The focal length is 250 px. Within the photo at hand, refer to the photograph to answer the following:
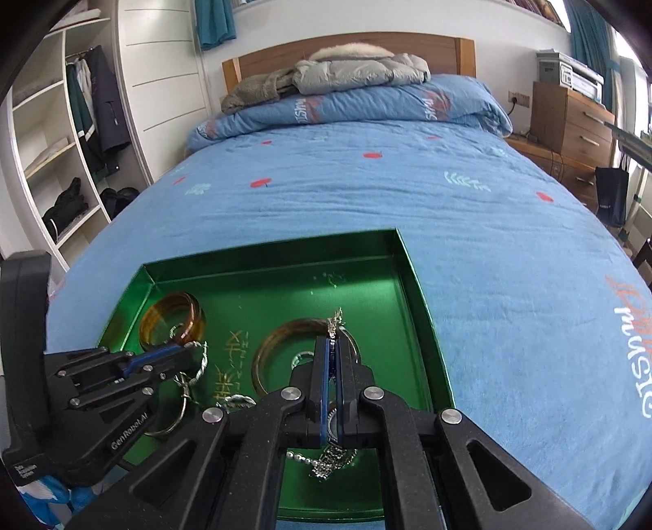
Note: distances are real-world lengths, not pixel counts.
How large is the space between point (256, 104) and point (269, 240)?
1.02 m

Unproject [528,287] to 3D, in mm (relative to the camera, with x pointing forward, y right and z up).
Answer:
(197, 198, -10)

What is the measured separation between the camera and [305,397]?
0.08 meters

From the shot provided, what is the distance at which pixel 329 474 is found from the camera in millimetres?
114

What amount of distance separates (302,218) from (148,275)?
21.7cm

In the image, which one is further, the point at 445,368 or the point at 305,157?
the point at 305,157

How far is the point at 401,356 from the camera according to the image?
0.17 m

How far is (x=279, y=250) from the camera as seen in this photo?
0.24m

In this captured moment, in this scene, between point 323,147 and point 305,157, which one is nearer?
point 305,157

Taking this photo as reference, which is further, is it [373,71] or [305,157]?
[373,71]

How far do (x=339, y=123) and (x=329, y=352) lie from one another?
3.321 ft

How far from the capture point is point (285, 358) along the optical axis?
0.18m

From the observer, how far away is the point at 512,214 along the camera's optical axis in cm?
29.9

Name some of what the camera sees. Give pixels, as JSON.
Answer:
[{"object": "wooden dresser", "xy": [571, 118]}, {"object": "silver chain", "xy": [336, 316]}]

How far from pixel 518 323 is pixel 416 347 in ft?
0.33

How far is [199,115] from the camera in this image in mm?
1293

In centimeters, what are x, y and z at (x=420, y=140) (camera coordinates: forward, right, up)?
(59.8, 24.7, 38.4)

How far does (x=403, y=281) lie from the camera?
209mm
